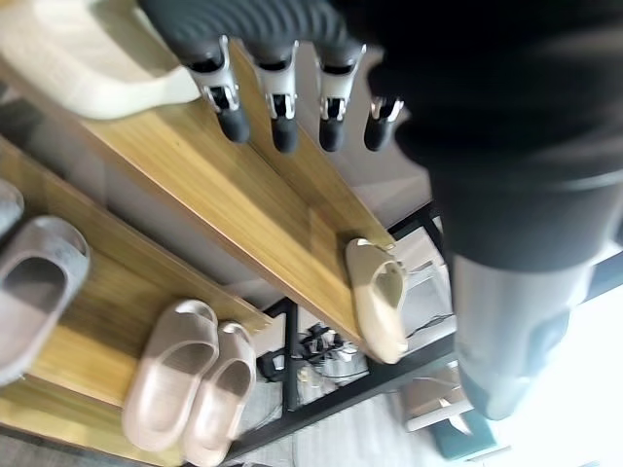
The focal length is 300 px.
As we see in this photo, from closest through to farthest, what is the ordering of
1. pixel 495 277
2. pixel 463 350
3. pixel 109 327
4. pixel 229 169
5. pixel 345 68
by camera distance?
pixel 495 277, pixel 463 350, pixel 345 68, pixel 229 169, pixel 109 327

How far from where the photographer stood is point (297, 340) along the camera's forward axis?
64.6cm

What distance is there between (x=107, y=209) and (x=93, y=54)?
15.35 inches

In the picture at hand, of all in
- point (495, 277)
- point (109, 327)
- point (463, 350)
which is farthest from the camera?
point (109, 327)

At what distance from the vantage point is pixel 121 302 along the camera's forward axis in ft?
1.762

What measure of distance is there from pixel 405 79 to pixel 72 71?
0.769 feet

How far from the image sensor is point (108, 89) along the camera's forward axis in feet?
0.697

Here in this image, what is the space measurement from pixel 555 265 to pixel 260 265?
0.866 feet

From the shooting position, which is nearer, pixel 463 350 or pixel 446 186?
pixel 446 186

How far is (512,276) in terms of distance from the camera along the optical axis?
71 millimetres

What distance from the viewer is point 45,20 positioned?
0.619 feet

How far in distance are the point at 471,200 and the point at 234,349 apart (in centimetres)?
62.0

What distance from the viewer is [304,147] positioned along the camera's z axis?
1.544 ft

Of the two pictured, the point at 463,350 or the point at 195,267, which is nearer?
the point at 463,350

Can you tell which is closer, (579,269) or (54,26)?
(579,269)

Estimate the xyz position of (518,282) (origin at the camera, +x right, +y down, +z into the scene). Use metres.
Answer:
(0.048, 0.008, 0.072)

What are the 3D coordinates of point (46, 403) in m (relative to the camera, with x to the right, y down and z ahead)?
(-0.460, 0.259, 0.511)

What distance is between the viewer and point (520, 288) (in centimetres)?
7.3

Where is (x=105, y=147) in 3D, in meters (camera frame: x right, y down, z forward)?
(-0.152, -0.074, 0.218)

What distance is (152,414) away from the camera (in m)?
0.452

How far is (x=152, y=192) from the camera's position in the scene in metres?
0.244

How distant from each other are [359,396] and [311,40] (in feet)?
1.518

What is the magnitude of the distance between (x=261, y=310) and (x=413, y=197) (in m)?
0.445
